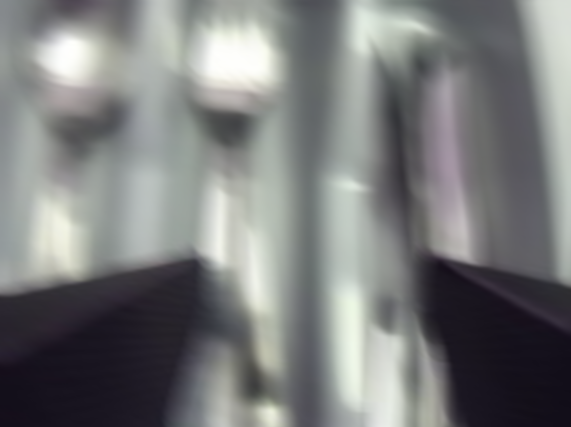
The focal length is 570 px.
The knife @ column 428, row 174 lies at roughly 21.0 cm from the camera.
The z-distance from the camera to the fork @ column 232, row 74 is 20.1 cm.
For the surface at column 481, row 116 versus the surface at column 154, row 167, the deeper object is the surface at column 481, row 116.
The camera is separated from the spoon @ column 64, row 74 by 18.8 cm.
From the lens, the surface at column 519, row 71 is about 18.2 cm away.
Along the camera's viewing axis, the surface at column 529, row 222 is 17.6 cm out.
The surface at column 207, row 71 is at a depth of 19.6 cm.
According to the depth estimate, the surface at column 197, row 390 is 17.5 cm from the camera.
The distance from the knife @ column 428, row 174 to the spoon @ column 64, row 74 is 13.9 cm.
